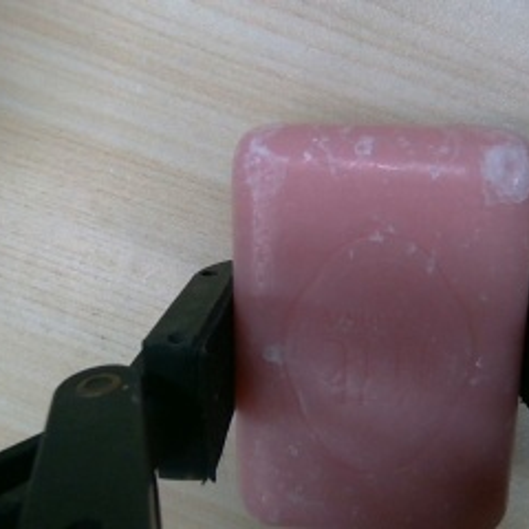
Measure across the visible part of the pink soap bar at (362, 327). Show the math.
Real span ≈ 4.6 cm
Edge pixels: (236, 327), (523, 327)
Span in the image = 523 − 236 = 287 px
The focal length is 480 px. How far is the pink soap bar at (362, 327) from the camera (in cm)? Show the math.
Depth = focal length × real span ÷ span in the image = 480 × 4.6 ÷ 287 = 7.7 cm
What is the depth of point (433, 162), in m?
0.069
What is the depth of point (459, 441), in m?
0.075
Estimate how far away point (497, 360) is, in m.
0.074
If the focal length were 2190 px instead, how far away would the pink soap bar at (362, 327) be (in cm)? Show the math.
Depth = focal length × real span ÷ span in the image = 2190 × 4.6 ÷ 287 = 35.1 cm
